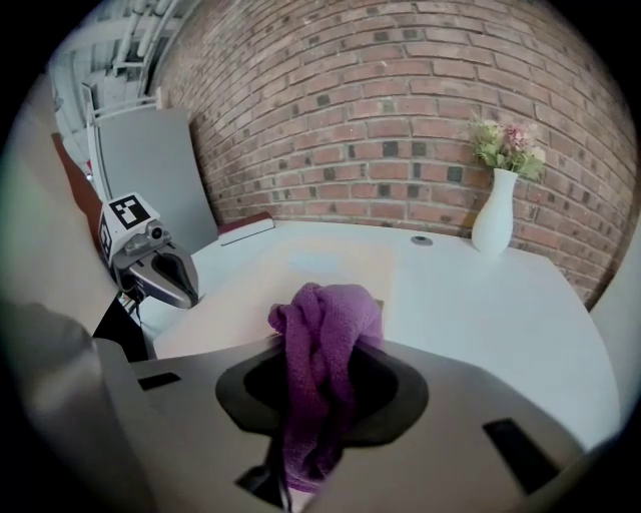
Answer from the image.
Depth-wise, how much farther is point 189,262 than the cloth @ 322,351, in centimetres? I'd say 12 cm.
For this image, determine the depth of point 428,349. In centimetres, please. Looks like 15 cm.
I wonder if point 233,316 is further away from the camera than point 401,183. no
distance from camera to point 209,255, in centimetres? Point 209,255 sits about 47 cm away.
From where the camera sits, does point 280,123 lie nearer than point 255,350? no
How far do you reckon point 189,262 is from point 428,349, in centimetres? Roughly 37 cm.
